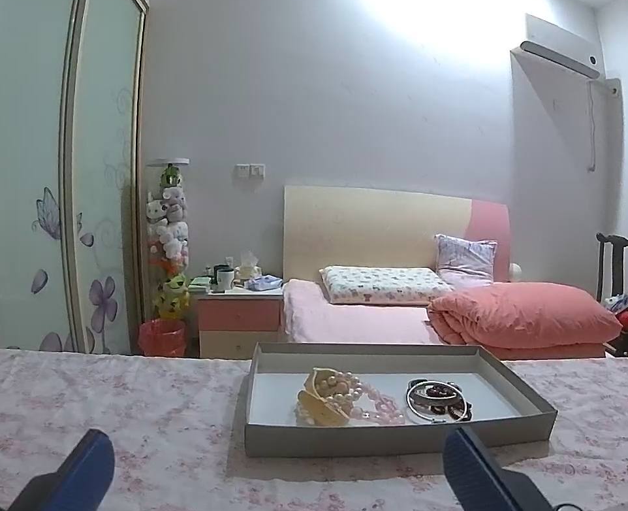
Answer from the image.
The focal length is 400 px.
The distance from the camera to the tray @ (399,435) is 324 millimetres.
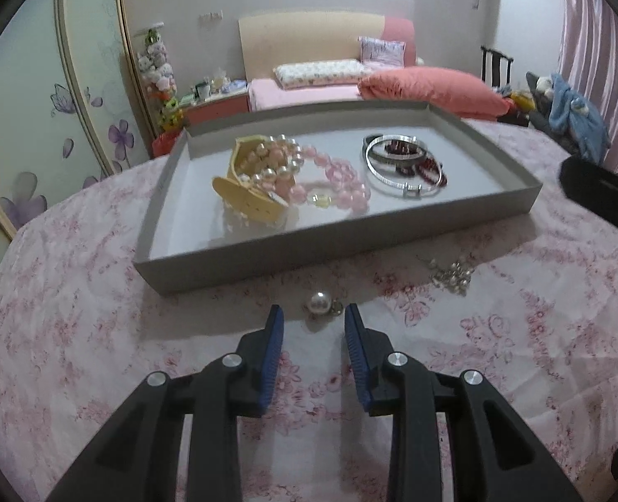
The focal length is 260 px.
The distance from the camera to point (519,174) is 178 millimetres.
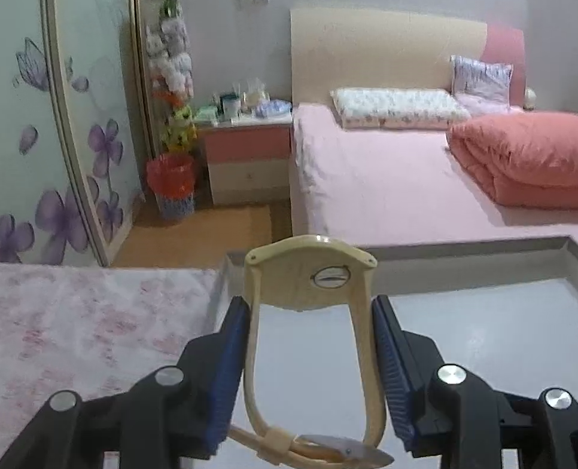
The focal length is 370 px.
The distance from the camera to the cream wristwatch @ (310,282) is 125 millimetres.
